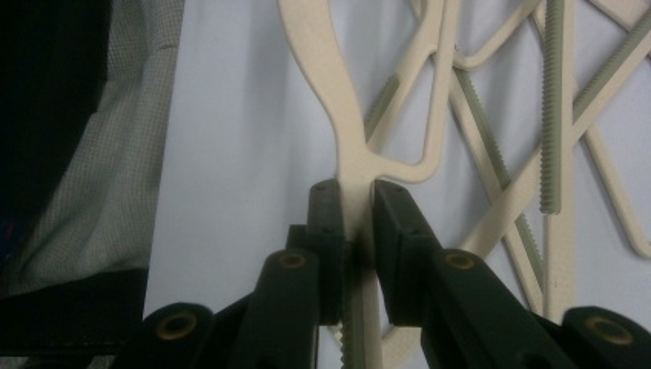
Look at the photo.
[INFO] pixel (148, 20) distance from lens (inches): 9
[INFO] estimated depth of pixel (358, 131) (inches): 3
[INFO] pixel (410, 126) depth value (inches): 6
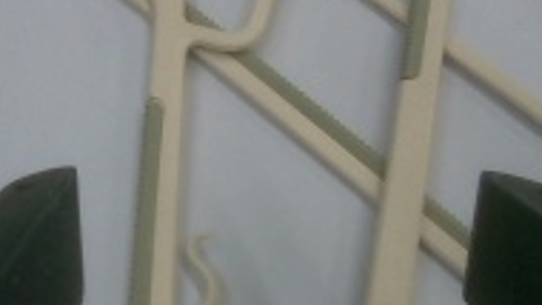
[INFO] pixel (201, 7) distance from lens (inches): 8
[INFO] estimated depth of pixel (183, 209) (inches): 7
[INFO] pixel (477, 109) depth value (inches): 8
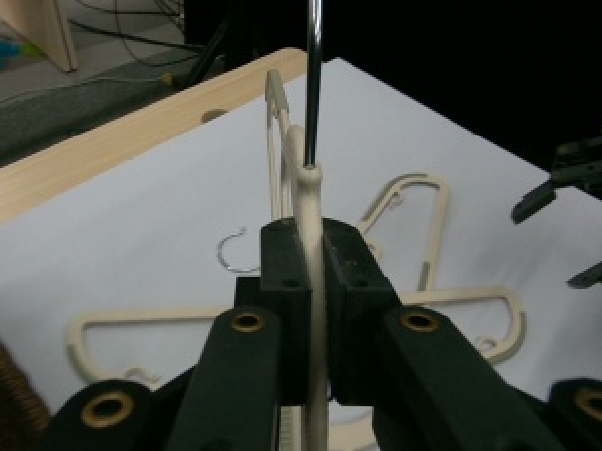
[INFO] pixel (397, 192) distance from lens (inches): 20
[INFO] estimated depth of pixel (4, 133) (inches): 53
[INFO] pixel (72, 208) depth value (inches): 17
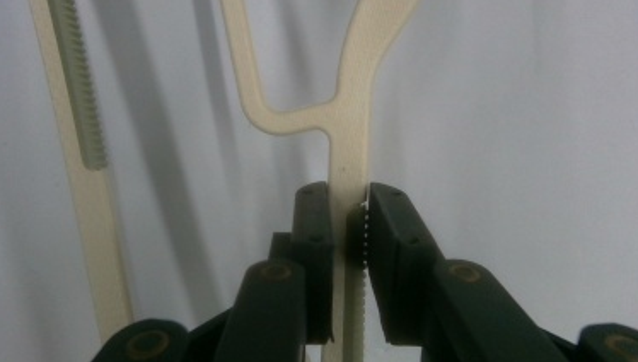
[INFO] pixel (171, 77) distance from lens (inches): 5
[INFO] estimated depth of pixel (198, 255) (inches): 6
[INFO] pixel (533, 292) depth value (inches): 7
